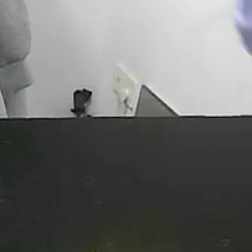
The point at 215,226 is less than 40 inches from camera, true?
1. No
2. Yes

2. Yes

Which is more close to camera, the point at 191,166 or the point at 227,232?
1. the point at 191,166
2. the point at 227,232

2. the point at 227,232

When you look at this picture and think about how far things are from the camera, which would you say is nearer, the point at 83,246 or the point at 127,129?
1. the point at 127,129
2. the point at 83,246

2. the point at 83,246

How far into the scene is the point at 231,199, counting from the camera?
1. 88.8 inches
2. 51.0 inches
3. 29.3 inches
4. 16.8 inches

4. 16.8 inches

